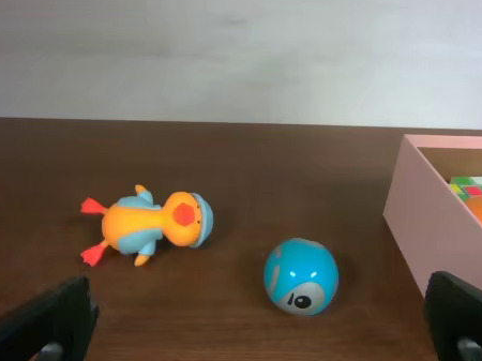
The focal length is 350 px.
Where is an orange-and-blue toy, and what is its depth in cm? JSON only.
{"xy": [137, 221], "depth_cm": 31.2}
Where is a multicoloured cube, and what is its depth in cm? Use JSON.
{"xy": [468, 185], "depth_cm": 35.3}
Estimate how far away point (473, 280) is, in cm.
23.0
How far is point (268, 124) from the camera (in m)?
0.622
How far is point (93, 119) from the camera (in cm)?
62.0
